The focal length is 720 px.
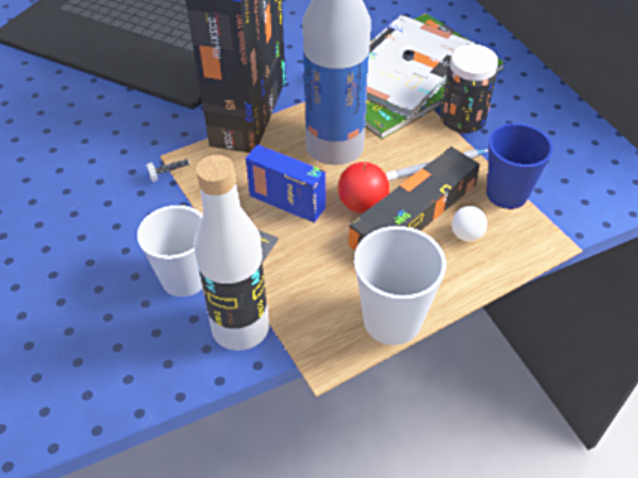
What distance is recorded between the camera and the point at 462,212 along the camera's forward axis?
0.813 meters

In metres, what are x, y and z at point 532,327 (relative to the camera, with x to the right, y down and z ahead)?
(0.470, 0.194, 1.572)

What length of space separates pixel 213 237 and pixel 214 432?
40.94 inches

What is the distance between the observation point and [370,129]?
0.957 meters

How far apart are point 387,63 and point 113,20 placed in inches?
16.96

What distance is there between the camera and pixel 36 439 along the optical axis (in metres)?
0.685

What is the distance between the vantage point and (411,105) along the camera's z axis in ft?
3.118

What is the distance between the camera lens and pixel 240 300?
0.676 m

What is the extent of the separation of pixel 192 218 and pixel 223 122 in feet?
0.589

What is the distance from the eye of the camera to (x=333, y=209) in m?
0.867

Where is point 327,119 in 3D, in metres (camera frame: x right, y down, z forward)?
(0.010, -0.143, 0.858)

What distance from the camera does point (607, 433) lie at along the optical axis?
1551 millimetres

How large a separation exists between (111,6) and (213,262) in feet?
2.187

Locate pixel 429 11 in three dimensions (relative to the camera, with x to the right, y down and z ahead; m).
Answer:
(0.177, -0.365, 1.145)

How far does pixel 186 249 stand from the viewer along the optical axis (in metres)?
0.803

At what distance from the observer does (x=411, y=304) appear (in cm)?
67.0
